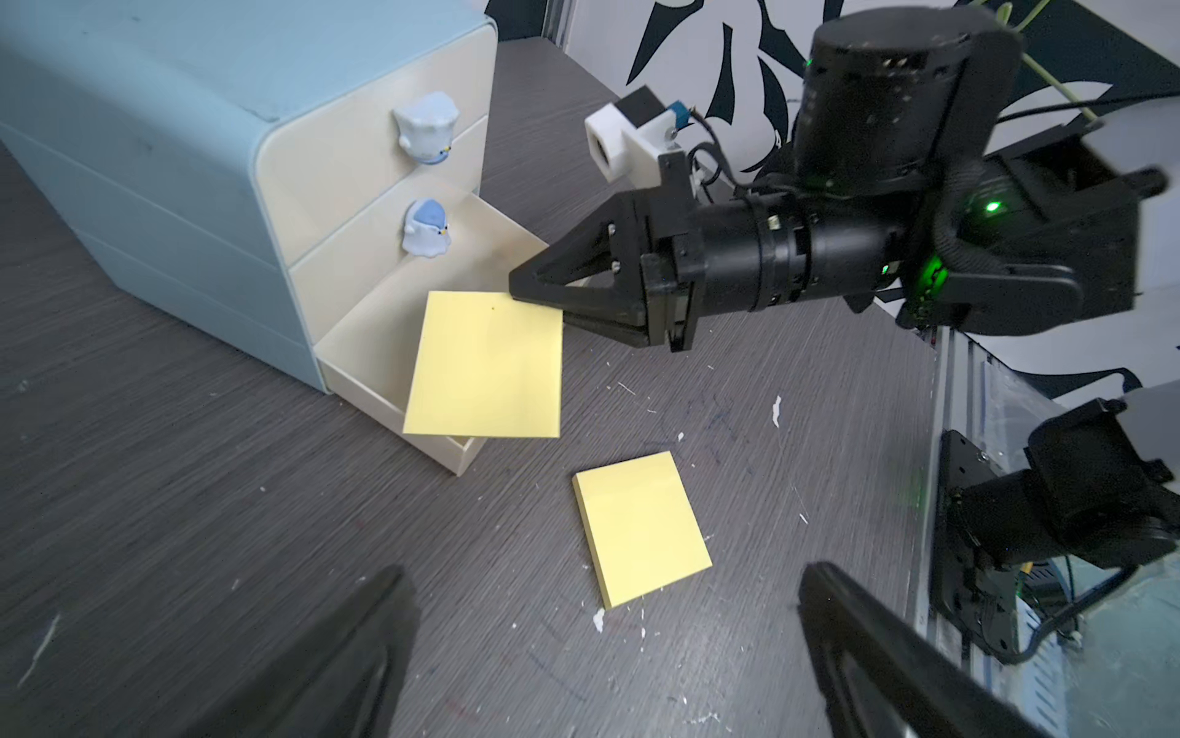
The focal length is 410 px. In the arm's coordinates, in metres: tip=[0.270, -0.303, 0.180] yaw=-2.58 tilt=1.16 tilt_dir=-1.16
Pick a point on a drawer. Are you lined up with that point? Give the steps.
Drawer: at (329, 160)
Where the gripper would land, going straight down: (498, 653)
Gap right in the picture ≈ -0.109 m
Gap up in the picture ≈ 0.141 m
Picture right, in the arm's axes = (cos(yaw), sin(yaw)) = (cos(-2.58), sin(-2.58)) = (-0.846, -0.533)
Picture up, in the arm's axes = (-sin(yaw), cos(yaw)) = (0.533, -0.846)
Move = gap right * picture right + gap up * picture up = -0.109 * (-0.846, -0.533) + 0.141 * (0.533, -0.846) = (0.167, -0.061) m
New position = tip + move = (0.270, -0.303) + (0.167, -0.061) = (0.437, -0.364) m
Distance to move = sqrt(0.167^2 + (-0.061)^2) = 0.178 m
Lined up (within 0.02 m)? 0.178 >= 0.02, so no
